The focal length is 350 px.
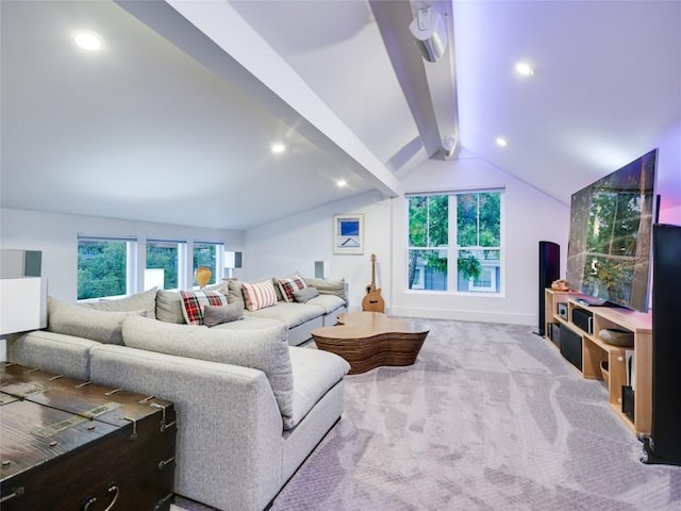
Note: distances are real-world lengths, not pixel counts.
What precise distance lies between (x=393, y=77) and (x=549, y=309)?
3450mm

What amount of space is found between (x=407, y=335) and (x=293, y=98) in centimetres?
227

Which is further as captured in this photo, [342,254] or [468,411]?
[342,254]

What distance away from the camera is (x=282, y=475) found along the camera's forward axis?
160 cm

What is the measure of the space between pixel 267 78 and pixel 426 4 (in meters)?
0.99

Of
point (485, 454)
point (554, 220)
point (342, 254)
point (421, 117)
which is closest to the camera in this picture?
point (485, 454)

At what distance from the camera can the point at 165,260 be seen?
5336mm

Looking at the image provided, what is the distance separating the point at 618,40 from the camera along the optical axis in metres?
1.80

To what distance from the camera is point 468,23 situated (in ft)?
8.23

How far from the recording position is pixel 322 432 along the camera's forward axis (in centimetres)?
203

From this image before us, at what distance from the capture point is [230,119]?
9.58 feet

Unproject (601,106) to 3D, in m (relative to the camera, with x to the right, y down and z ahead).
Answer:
(1.82, -1.03, 2.42)

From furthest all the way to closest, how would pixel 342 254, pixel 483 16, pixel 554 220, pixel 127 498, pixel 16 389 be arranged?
pixel 342 254 → pixel 554 220 → pixel 483 16 → pixel 16 389 → pixel 127 498

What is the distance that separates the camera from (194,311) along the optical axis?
127 inches

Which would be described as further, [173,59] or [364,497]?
[173,59]

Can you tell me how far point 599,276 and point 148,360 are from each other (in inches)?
134

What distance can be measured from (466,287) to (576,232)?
2.29m

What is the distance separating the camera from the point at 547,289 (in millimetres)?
4422

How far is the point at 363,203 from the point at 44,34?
4955 millimetres

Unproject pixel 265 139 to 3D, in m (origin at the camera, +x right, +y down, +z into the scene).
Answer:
(-0.74, -1.14, 3.43)

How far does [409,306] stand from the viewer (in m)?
6.04

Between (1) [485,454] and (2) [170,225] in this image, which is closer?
(1) [485,454]

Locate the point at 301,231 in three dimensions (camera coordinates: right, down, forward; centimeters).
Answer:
(-75, -46, 668)
